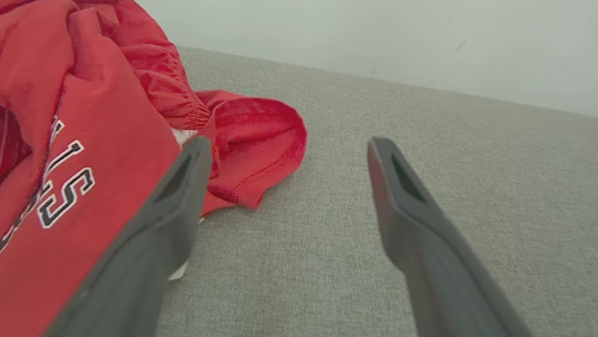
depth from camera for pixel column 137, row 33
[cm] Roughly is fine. 26 cm
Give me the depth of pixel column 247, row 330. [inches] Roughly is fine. 8 in
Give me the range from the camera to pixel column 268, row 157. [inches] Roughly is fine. 10 in
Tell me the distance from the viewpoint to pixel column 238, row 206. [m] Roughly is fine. 0.25 m
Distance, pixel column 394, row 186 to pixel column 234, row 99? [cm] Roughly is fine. 19 cm
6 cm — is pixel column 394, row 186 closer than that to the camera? no
